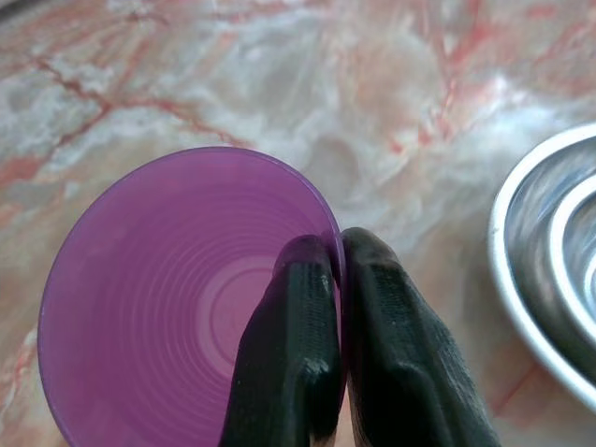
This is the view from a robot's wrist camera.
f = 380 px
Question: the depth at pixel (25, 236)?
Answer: Looks like 13.5 in.

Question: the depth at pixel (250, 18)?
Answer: Looks like 17.7 in.

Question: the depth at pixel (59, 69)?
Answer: Looks like 19.7 in.

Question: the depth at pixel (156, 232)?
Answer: Looks like 5.4 in.

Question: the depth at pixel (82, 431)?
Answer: Looks like 3.8 in.

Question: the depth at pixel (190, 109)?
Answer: Looks like 15.0 in.

